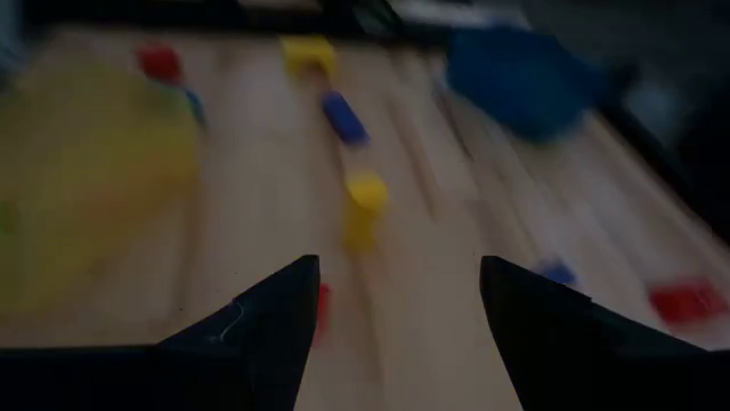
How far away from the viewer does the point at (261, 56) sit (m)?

0.484 m, roughly.

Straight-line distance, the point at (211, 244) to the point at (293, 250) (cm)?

Roughly 6.3 cm in a straight line.

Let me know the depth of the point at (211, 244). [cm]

Estimated at 28.6 cm.

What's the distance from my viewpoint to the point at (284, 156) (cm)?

About 36.5 cm from the camera.

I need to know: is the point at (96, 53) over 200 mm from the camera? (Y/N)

Y

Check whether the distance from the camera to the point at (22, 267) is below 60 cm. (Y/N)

Y

